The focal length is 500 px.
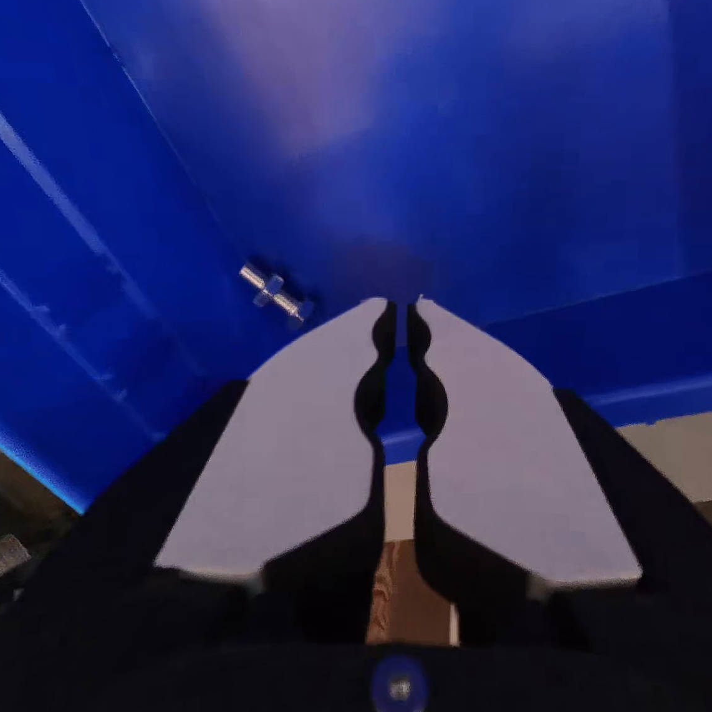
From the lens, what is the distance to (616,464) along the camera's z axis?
76 mm

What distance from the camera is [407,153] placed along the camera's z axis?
160mm

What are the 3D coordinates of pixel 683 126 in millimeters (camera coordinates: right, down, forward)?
(99, -69, 139)

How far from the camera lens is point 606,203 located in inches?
6.21

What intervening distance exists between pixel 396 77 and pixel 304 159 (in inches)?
1.57

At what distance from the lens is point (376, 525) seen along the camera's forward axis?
72 mm

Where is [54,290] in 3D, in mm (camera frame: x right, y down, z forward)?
(-74, -17, 135)

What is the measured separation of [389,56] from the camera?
14.4 centimetres

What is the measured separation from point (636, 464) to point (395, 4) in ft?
0.44

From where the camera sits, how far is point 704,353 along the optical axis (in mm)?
145

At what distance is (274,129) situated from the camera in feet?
0.54

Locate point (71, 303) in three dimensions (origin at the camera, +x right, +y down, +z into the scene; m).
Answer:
(-0.072, -0.014, 0.138)

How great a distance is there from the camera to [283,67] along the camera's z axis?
15.1 cm

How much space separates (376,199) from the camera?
173 mm

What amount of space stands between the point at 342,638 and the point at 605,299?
0.495 ft
